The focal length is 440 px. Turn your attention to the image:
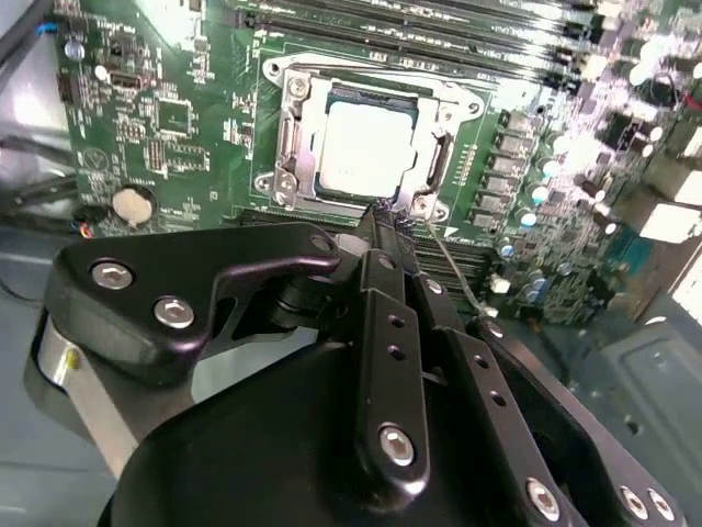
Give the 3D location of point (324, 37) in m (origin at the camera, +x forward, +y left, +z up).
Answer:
(0.186, 0.011, 0.096)

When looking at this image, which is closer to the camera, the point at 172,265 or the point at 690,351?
the point at 172,265

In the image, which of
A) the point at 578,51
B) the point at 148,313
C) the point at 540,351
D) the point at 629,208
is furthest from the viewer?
the point at 540,351

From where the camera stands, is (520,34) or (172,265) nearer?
(172,265)

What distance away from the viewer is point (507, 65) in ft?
0.631

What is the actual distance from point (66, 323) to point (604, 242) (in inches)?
10.08

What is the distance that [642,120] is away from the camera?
0.658 ft

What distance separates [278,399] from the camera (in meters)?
0.070

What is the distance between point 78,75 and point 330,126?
118 millimetres

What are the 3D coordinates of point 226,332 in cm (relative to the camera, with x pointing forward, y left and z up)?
(9.5, 2.7, -1.5)

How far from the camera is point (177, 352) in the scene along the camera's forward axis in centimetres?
6.7

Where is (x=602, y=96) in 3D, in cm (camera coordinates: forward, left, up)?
(20.1, -11.8, 7.7)

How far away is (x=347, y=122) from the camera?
0.655 feet

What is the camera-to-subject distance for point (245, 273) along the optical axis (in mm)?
90

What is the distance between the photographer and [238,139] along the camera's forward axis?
0.696ft

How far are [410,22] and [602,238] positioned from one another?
0.514ft

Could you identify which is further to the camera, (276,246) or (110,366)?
(276,246)

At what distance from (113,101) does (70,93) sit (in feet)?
0.059

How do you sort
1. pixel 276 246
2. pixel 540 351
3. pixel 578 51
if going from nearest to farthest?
1. pixel 276 246
2. pixel 578 51
3. pixel 540 351

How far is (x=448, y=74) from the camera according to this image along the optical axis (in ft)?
0.640

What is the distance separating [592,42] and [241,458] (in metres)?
0.200

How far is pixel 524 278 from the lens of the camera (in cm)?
25.5

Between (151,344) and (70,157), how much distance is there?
0.709ft
